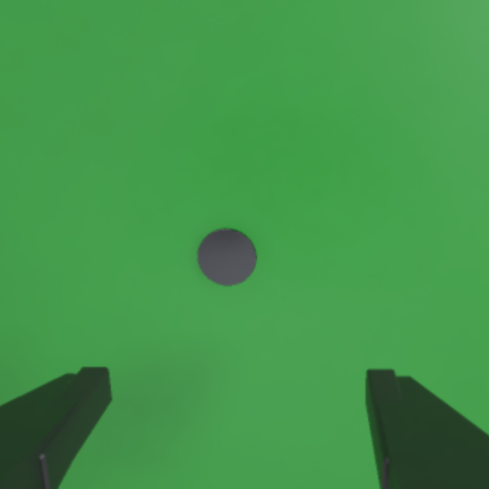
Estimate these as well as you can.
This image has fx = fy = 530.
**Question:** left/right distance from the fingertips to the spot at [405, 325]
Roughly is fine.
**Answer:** 2 inches right.

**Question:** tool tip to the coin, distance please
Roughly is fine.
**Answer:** Roughly 3 inches.

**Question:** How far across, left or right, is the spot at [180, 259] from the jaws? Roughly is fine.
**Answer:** 1 inch left.

